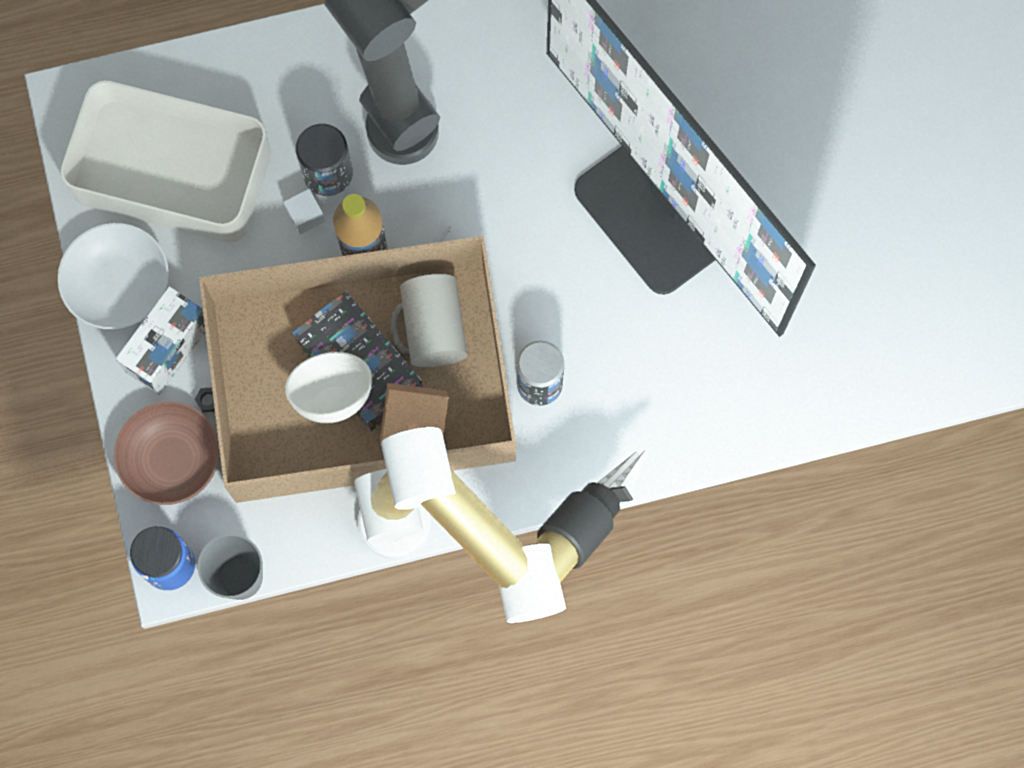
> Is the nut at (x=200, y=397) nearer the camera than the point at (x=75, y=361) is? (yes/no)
Yes.
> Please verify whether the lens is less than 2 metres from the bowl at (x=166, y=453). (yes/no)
No.
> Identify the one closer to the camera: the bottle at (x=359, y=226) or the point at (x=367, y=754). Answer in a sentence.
Of the bottle at (x=359, y=226) and the point at (x=367, y=754), the shallower in depth is the bottle at (x=359, y=226).
